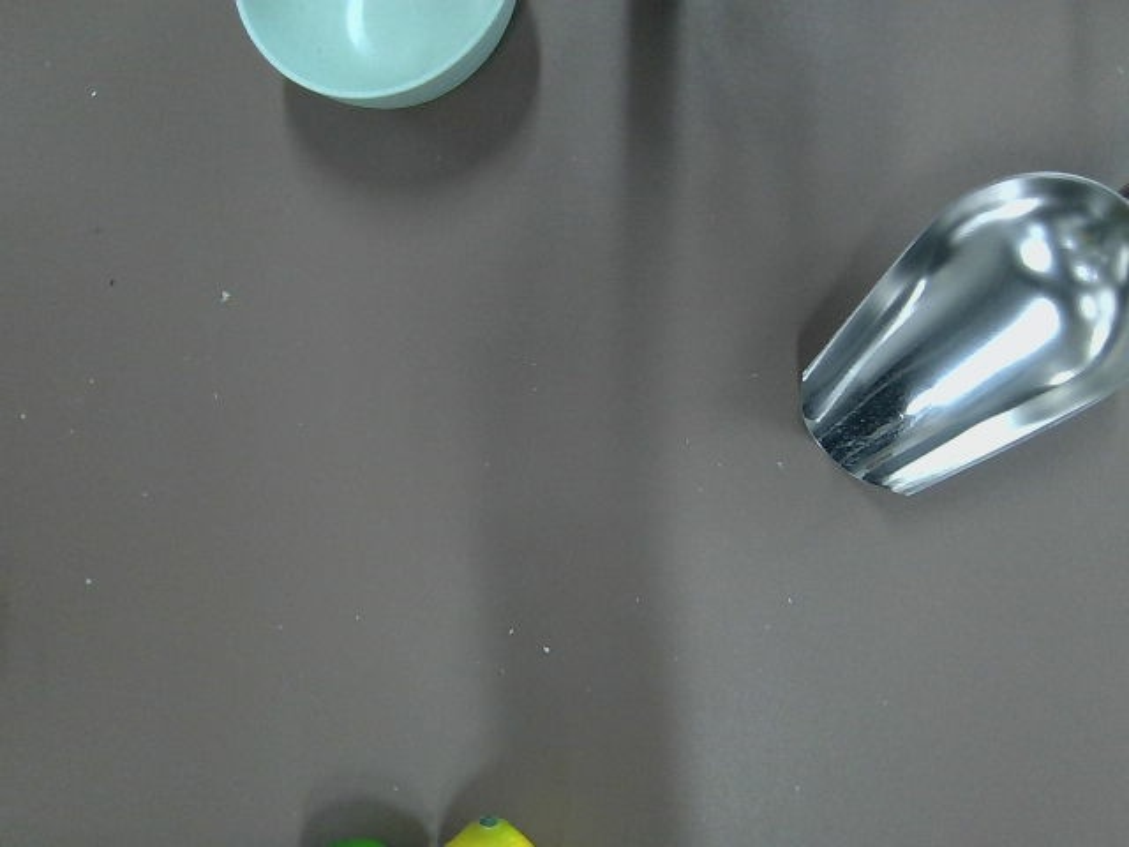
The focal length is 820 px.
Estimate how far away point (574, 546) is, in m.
0.40
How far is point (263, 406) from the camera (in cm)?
42.5
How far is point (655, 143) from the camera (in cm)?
38.9
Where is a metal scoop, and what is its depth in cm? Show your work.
Location: (990, 336)
Edges: (925, 229), (1029, 436)
Apparent size = √((1029 - 925)² + (436 - 229)²) = 232 px
Physical size ≈ 9.7 cm
Depth = focal length · physical size / apparent size = 820 · 9.7 / 232 = 34.3 cm
